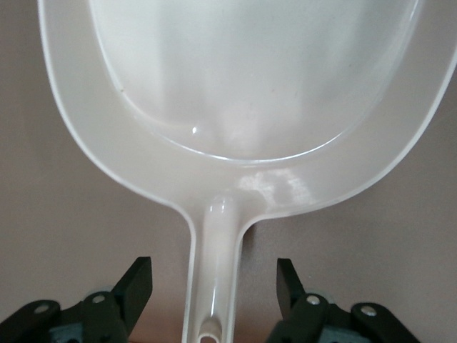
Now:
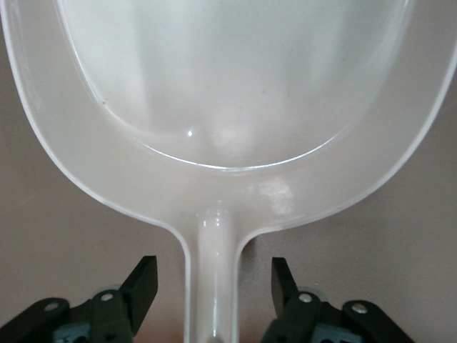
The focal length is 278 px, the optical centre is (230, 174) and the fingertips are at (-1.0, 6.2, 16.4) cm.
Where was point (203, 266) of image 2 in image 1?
[206, 249]
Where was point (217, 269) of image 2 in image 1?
[219, 252]
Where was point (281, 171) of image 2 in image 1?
[285, 166]
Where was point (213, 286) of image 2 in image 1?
[214, 269]
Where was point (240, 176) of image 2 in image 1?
[246, 168]
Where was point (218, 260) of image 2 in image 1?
[220, 244]
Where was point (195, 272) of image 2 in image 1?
[198, 254]
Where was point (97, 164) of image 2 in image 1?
[113, 148]
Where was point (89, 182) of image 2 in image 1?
[106, 164]
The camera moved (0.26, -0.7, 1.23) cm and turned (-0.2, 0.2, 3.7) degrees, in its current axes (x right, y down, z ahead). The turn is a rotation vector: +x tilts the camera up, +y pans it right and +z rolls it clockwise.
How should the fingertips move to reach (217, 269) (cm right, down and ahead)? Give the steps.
Match in image 1: (219, 252)
Lens distortion: small, but the point shifts too little to triangulate reliably
Depth ~ 15.8 cm
Right of the camera = (x - centre x) * depth / focal length = (217 - 230) * 15.8 / 278 = -0.7 cm
Down from the camera = (y - centre y) * depth / focal length = (269 - 174) * 15.8 / 278 = 5.4 cm
Offset = (right, down, depth) - fingertips = (-0.7, 5.4, 15.8) - (-1.0, 6.2, 16.4) = (0.3, -0.8, -0.6) cm
Between the fingers? yes
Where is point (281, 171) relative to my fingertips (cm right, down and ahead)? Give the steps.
Match in image 1: (285, 166)
Lens distortion: small
Corrected for the turn = (285, 166) rotated by (0.2, -0.2, -3.7) degrees = (283, 162)
Parallax in y = 162 - 171 = -9 px, too small to triangulate
Depth ~ 18.8 cm
Right of the camera = (x - centre x) * depth / focal length = (281 - 230) * 18.8 / 278 = 3.4 cm
Down from the camera = (y - centre y) * depth / focal length = (171 - 174) * 18.8 / 278 = -0.2 cm
Offset = (right, down, depth) - fingertips = (3.4, -0.2, 18.8) - (-1.0, 6.2, 16.4) = (4.4, -6.4, 2.4) cm
Between the fingers? no
